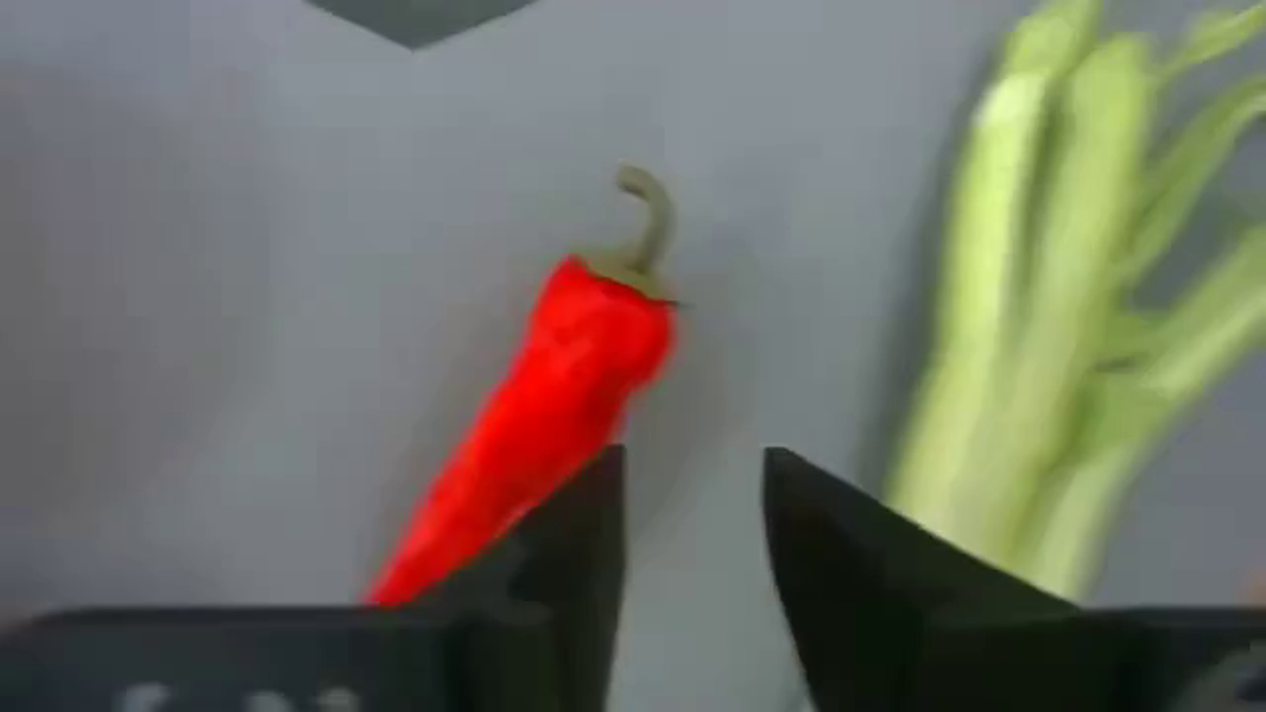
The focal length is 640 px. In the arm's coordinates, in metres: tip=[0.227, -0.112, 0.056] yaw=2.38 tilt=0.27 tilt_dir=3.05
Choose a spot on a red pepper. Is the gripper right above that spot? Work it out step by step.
Red pepper: pixel (600, 325)
Where the gripper would land: (636, 403)
Offset right in the picture ≈ -0.014 m
Offset up in the picture ≈ 0.023 m
Picture right, in the arm's axes = (cos(yaw), sin(yaw)) = (cos(2.38), sin(2.38)) = (-0.724, 0.690)
Picture up, in the arm's axes = (-sin(yaw), cos(yaw)) = (-0.690, -0.724)
Move = offset right × picture right + offset up × picture up = -0.014 × (-0.724, 0.690) + 0.023 × (-0.690, -0.724) = (-0.006, -0.026) m
New position = tip + move = (0.227, -0.112) + (-0.006, -0.026) = (0.221, -0.138) m
Length of the move = √((-0.006)² + (-0.026)²) = 0.027 m
Lined up (within 0.02 m)? 0.027 ≥ 0.02, so no
